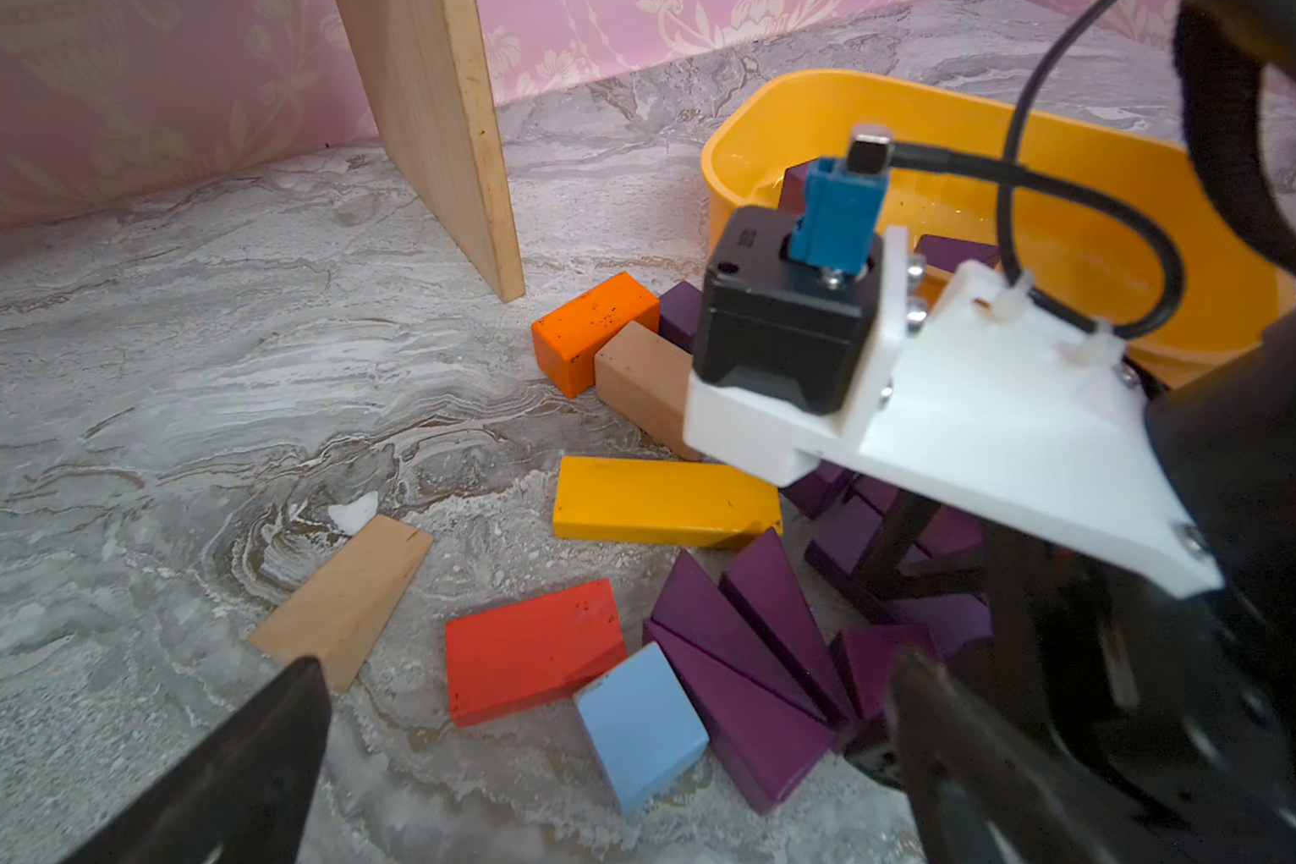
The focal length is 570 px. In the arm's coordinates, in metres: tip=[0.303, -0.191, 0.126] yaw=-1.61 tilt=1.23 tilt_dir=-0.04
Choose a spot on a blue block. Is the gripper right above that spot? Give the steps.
Blue block: at (641, 721)
Where the gripper would land: (612, 780)
Offset right in the picture ≈ 0.008 m
Offset up in the picture ≈ 0.013 m
Picture right, in the arm's axes = (cos(yaw), sin(yaw)) = (cos(-1.61), sin(-1.61)) = (-0.039, -0.999)
Picture up, in the arm's axes = (-sin(yaw), cos(yaw)) = (0.999, -0.039)
Move = offset right · picture right + offset up · picture up = 0.008 · (-0.039, -0.999) + 0.013 · (0.999, -0.039) = (0.013, -0.008) m
Target = tip + move = (0.303, -0.191) + (0.013, -0.008) = (0.316, -0.199) m
Distance to move = √(0.013² + (-0.008)²) = 0.015 m
Lined up (within 0.02 m)? 0.015 < 0.02, so yes
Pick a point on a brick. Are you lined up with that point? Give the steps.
Brick: at (528, 651)
Where the gripper would land: (612, 780)
Offset right in the picture ≈ -0.028 m
Offset up in the picture ≈ 0.037 m
Picture right, in the arm's axes = (cos(yaw), sin(yaw)) = (cos(-1.61), sin(-1.61)) = (-0.039, -0.999)
Picture up, in the arm's axes = (-sin(yaw), cos(yaw)) = (0.999, -0.039)
Move = offset right · picture right + offset up · picture up = -0.028 · (-0.039, -0.999) + 0.037 · (0.999, -0.039) = (0.038, 0.027) m
Target = tip + move = (0.303, -0.191) + (0.038, 0.027) = (0.341, -0.164) m
Distance to move = √(0.038² + 0.027²) = 0.047 m
Lined up (within 0.02 m)? 0.047 ≥ 0.02, so no
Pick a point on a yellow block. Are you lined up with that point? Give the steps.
Yellow block: at (624, 499)
Where the gripper would land: (612, 780)
Offset right in the picture ≈ 0.006 m
Offset up in the picture ≈ 0.089 m
Picture right, in the arm's axes = (cos(yaw), sin(yaw)) = (cos(-1.61), sin(-1.61)) = (-0.039, -0.999)
Picture up, in the arm's axes = (-sin(yaw), cos(yaw)) = (0.999, -0.039)
Move = offset right · picture right + offset up · picture up = 0.006 · (-0.039, -0.999) + 0.089 · (0.999, -0.039) = (0.089, -0.009) m
Target = tip + move = (0.303, -0.191) + (0.089, -0.009) = (0.392, -0.200) m
Distance to move = √(0.089² + (-0.009)²) = 0.089 m
Lined up (within 0.02 m)? 0.089 ≥ 0.02, so no
